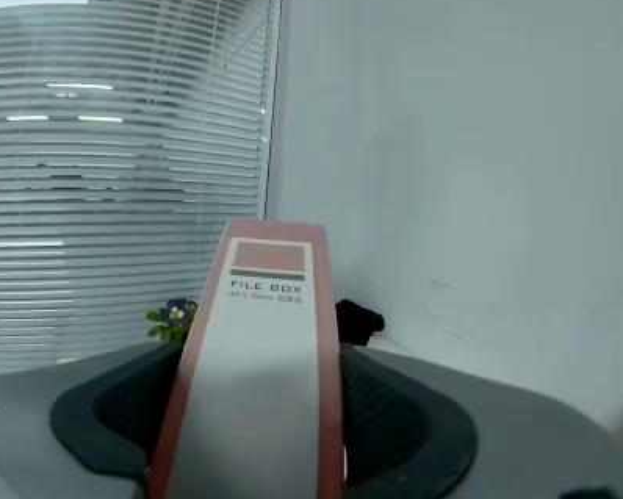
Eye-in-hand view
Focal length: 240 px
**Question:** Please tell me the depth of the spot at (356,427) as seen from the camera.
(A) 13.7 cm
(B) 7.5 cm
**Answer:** (B)

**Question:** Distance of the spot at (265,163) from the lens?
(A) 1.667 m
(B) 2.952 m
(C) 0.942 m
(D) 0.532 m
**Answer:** (D)

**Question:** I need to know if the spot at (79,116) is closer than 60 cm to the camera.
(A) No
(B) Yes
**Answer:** (B)

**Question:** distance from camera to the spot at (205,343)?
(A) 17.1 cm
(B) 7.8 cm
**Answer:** (B)

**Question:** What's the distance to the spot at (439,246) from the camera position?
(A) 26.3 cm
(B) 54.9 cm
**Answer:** (B)

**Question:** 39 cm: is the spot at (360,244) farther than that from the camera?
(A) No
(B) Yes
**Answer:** (B)

